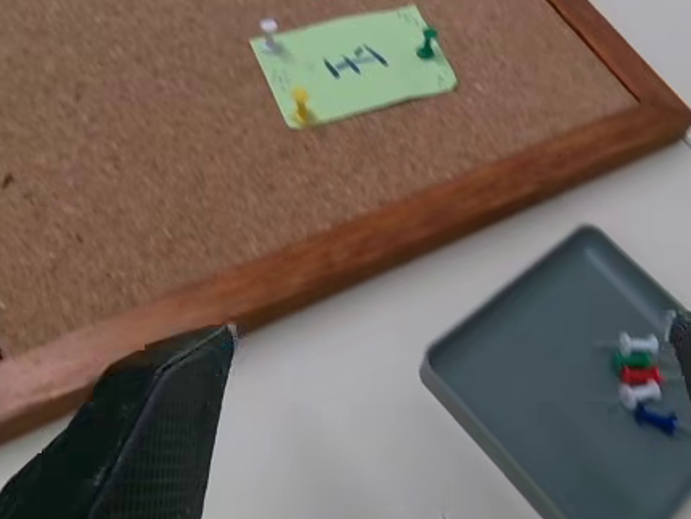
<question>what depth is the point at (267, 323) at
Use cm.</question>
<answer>21.2</answer>
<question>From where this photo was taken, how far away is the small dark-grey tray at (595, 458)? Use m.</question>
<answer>0.193</answer>
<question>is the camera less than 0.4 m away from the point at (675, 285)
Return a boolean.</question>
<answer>true</answer>
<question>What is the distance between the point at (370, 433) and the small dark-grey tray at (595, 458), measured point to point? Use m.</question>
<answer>0.072</answer>
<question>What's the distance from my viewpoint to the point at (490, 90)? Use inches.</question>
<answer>10.2</answer>
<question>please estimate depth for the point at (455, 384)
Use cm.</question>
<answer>20.3</answer>
